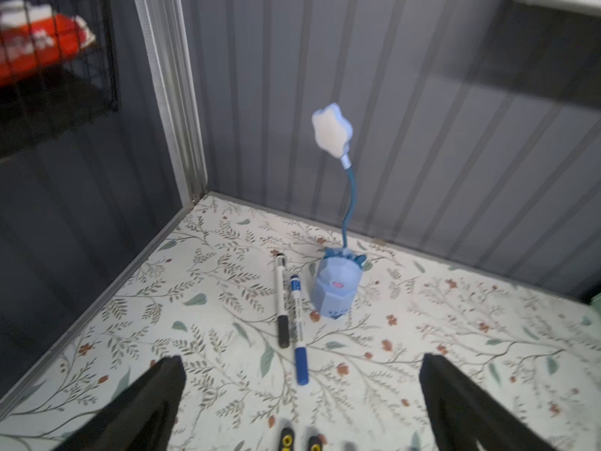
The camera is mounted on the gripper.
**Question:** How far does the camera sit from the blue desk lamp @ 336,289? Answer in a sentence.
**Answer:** The blue desk lamp @ 336,289 sits about 0.326 m away.

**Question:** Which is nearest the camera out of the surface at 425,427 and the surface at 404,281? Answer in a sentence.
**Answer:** The surface at 425,427 is nearer the lens.

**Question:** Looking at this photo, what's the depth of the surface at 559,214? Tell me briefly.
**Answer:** 0.396 m from the camera.

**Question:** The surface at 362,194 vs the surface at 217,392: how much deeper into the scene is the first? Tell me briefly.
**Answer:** Approximately 0.187 m.

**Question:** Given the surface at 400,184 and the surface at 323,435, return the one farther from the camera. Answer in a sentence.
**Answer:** My answer is the surface at 400,184.

